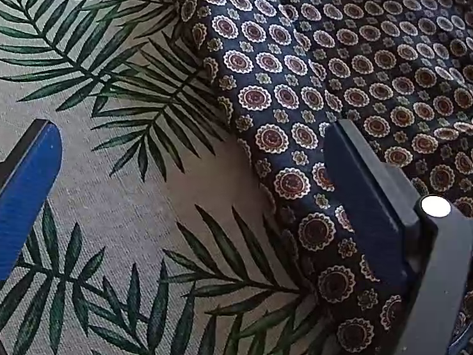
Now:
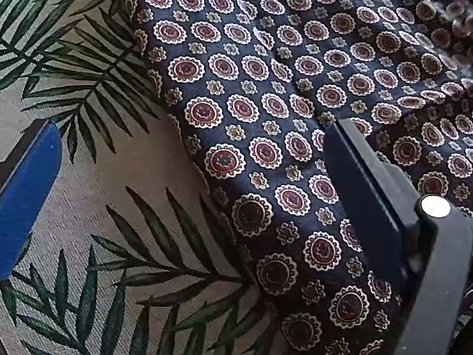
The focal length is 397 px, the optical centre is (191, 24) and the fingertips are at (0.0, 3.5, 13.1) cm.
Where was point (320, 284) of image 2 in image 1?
[374, 292]
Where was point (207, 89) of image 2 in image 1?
[274, 117]
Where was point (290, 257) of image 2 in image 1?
[349, 269]
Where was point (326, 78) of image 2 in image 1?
[371, 110]
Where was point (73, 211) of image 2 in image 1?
[145, 227]
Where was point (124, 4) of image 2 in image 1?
[190, 31]
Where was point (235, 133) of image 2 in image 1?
[299, 159]
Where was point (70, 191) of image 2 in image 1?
[141, 207]
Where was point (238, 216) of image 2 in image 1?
[304, 232]
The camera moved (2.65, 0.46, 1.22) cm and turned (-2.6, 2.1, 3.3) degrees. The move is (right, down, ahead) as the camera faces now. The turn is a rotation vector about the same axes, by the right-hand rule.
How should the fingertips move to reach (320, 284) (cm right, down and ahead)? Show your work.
In image 1: (374, 292)
Lens distortion: too large to triangulate
Depth ≈ 11.1 cm
Right of the camera ≈ 4.5 cm
Down from the camera ≈ 9.1 cm
From the fingertips = (right, down, depth) - fingertips = (4.5, 9.1, 11.1) - (0.0, 3.5, 13.1) = (4.5, 5.6, -2.0) cm
Would closing now pinch that exact spot? no
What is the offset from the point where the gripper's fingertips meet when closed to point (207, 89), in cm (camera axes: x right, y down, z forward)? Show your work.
In image 1: (274, 117)
Lens distortion: small
With the camera's turn undone = (274, 117) rotated by (2.6, -2.1, -3.3) degrees = (263, 93)
Parallax in x = 263 - 207 = 56 px
Pixels from centre = 263 - 191 = 72 px
Depth = (focal length * move right - pixels from centre * move ahead) / parallax = (397 * 2.65 - 72 * 1.22) / 56 = (1052.05 - 87.84) / 56 = 964.21 / 56 = 17.2 cm
Right of the camera = (x - centre x) * depth / focal length = (207 - 191) * 17.2 / 397 = 0.7 cm
Down from the camera = (y - centre y) * depth / focal length = (89 - 24) * 17.2 / 397 = 2.8 cm
From the fingertips = (right, down, depth) - fingertips = (0.7, 2.8, 17.2) - (0.0, 3.5, 13.1) = (0.7, -0.7, 4.1) cm
Would closing now pinch that exact spot? no
